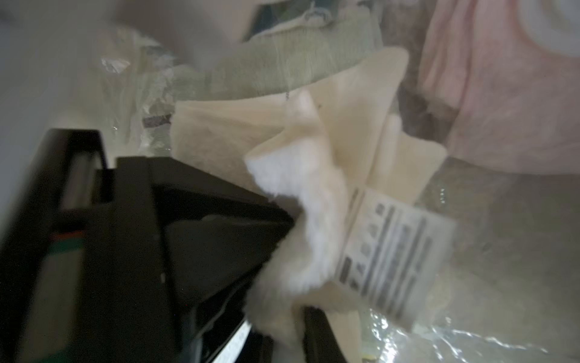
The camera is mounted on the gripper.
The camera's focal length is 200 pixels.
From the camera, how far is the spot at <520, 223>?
12.5cm.
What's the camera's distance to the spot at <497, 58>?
11.2cm.
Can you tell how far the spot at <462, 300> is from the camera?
13.3cm.
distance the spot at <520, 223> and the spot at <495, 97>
7.3cm.
